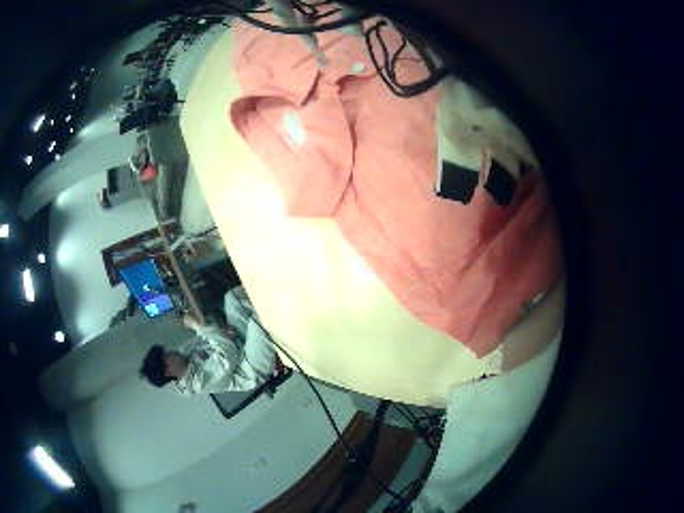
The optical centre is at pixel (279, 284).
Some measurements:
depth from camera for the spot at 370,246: approx. 11.4 cm
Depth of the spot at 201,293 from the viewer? approx. 176.3 cm
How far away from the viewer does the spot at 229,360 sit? approx. 85.0 cm
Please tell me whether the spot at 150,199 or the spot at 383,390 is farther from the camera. the spot at 150,199
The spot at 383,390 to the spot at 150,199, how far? approx. 461.5 cm
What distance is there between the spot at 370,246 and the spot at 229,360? approx. 94.5 cm
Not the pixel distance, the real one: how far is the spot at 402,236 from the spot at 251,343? approx. 87.5 cm
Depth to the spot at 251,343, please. approx. 85.0 cm
